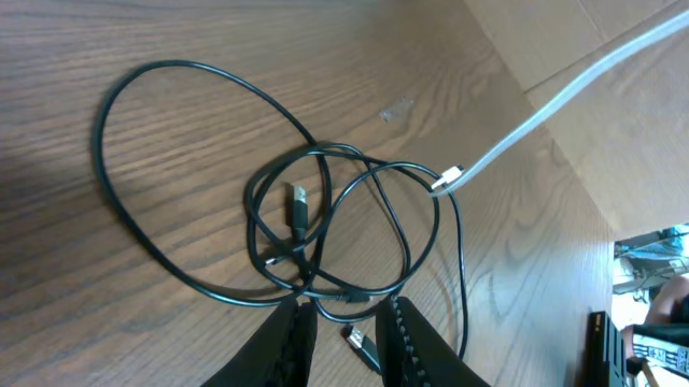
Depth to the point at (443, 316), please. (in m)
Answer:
0.331
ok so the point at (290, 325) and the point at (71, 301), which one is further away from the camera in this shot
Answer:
point at (71, 301)
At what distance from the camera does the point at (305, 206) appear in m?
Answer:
0.268
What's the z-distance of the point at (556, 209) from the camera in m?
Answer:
0.631
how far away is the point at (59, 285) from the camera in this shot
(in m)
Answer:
0.168
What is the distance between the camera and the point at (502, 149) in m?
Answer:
0.579
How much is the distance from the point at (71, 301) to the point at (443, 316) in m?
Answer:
0.285
